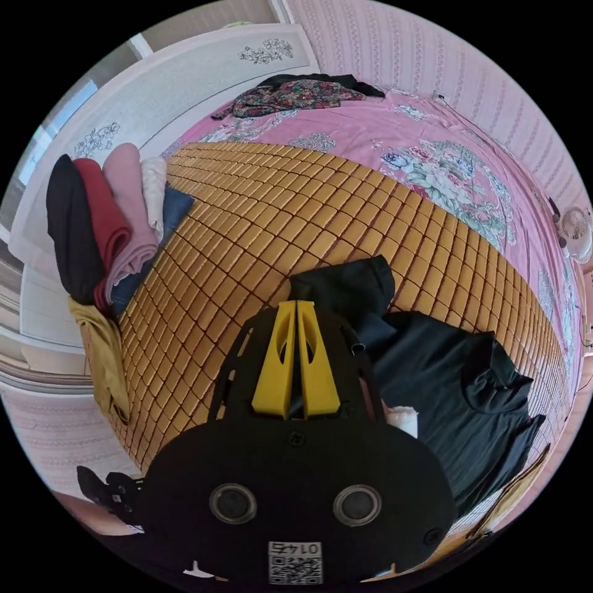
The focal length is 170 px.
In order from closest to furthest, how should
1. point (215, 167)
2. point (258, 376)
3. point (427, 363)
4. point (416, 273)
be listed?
point (258, 376) → point (427, 363) → point (416, 273) → point (215, 167)

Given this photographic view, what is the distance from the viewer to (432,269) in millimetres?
174

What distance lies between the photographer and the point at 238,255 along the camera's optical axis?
21.6 cm

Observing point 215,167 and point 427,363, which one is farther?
point 215,167

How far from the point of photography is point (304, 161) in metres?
0.24

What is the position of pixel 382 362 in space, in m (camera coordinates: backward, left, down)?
(-0.154, -0.082, 0.058)

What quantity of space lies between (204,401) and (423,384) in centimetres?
25.6

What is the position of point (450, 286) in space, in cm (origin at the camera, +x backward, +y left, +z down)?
(-16.5, -18.8, -2.1)

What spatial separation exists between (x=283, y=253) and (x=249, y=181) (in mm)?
170

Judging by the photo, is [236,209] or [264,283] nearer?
[264,283]

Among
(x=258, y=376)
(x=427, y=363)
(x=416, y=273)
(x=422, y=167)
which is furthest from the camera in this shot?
(x=422, y=167)

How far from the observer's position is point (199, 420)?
175 mm

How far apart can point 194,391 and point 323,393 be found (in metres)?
0.20

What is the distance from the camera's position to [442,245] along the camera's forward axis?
179 mm

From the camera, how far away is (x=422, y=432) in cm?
13.2

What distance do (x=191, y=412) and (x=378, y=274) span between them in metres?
0.29

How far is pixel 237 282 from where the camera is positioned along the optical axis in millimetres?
207

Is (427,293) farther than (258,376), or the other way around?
(427,293)

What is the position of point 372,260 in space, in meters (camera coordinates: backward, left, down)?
(-0.183, -0.084, -0.048)

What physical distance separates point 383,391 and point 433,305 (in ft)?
0.37

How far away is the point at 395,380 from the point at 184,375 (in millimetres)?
254

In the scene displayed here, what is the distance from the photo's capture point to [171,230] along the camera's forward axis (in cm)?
23.8

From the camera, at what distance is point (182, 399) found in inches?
7.29
